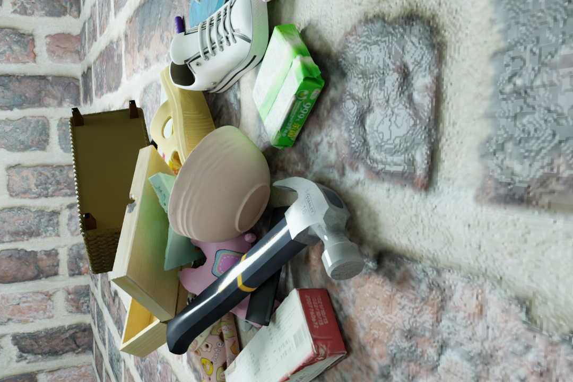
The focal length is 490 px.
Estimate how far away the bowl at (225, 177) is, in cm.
60.0
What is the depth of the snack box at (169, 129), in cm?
94.4
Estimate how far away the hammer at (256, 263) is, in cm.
55.3
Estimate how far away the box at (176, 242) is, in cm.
73.3
